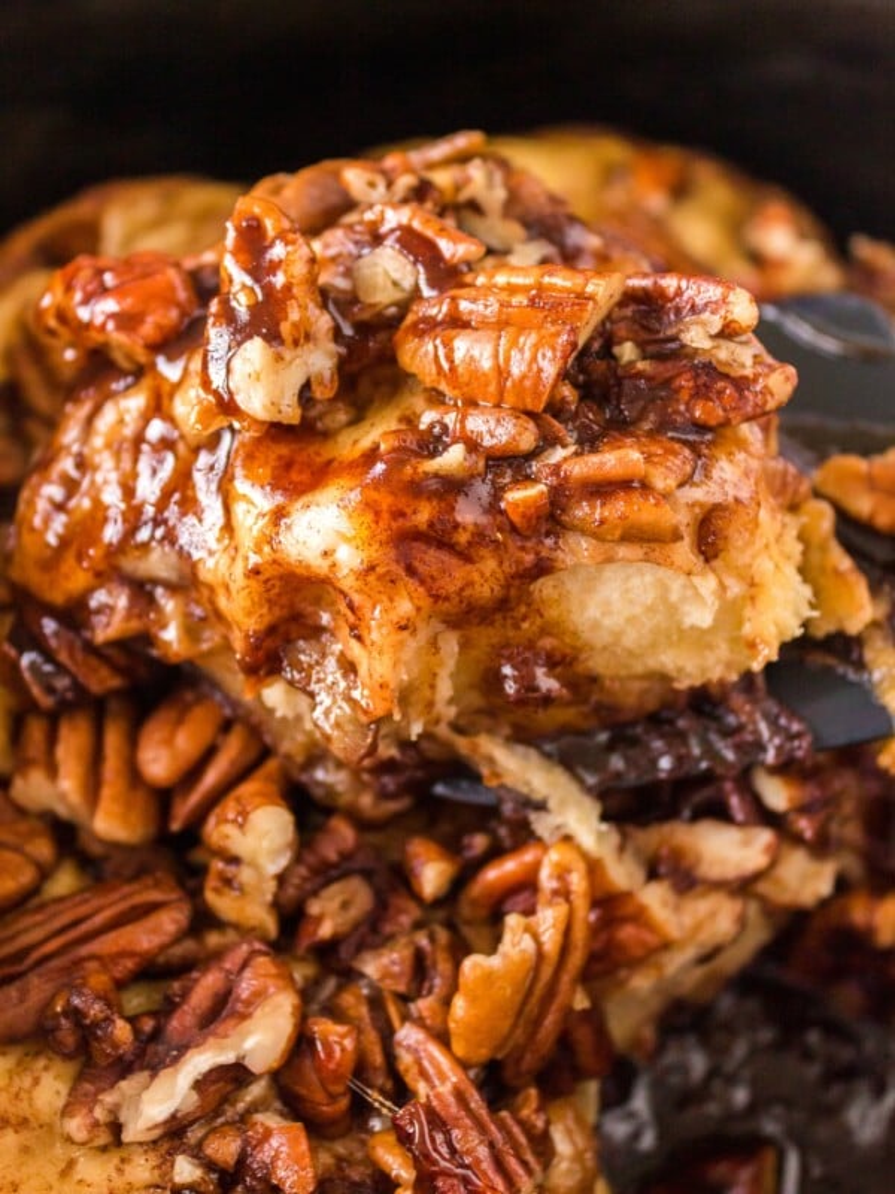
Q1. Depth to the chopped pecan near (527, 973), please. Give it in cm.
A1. Approximately 21.7 centimeters.

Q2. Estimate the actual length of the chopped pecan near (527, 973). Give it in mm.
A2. Approximately 25 millimeters.

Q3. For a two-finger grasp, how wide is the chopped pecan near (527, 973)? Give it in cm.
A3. Approximately 1.2 centimeters.

